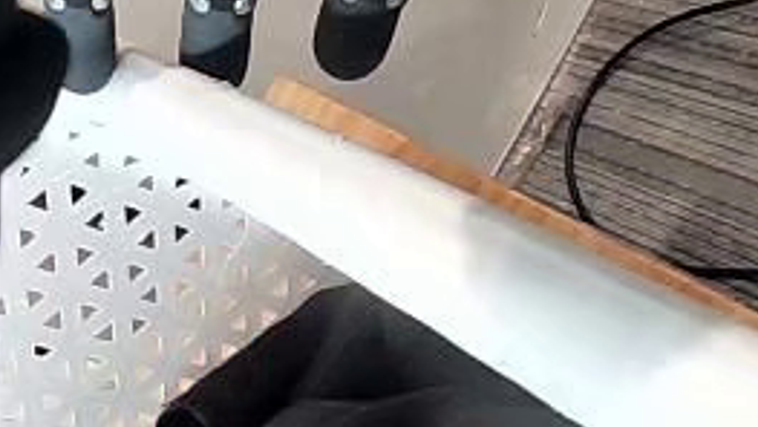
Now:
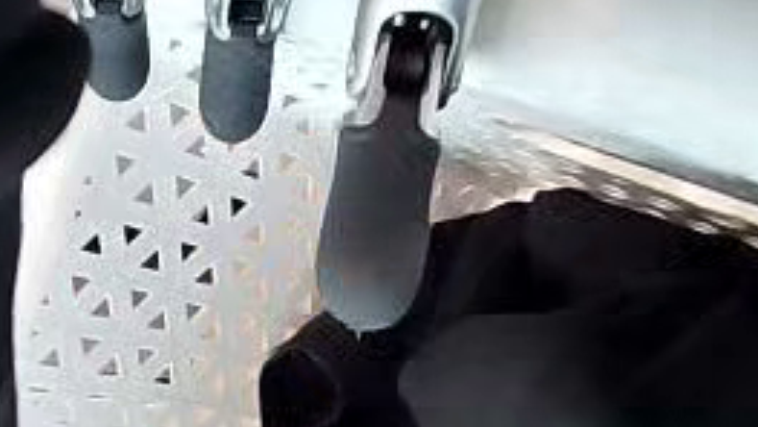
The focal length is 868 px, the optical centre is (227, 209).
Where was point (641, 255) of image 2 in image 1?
hidden
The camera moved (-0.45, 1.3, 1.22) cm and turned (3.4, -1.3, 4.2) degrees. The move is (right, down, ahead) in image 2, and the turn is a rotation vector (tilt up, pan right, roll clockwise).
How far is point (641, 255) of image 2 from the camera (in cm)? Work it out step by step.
In image 1: hidden, so can't triangulate
Estimated depth ≈ 17.3 cm
